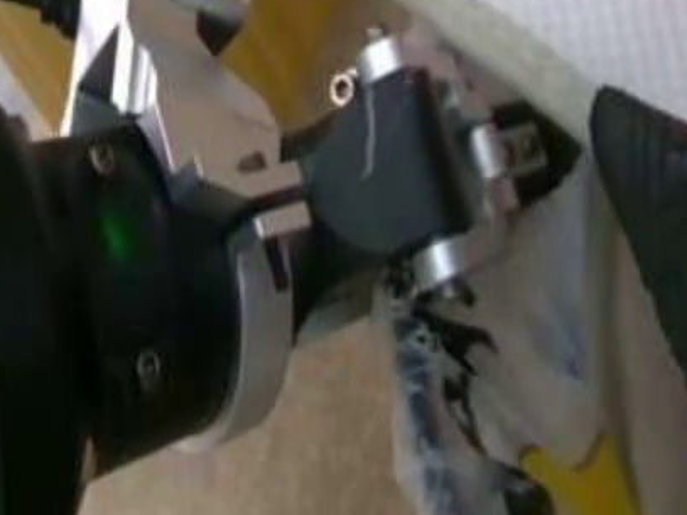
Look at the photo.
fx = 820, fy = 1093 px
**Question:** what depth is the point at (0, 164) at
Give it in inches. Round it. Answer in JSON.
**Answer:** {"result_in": 5}

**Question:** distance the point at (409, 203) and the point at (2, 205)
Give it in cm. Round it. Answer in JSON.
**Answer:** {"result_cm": 8}

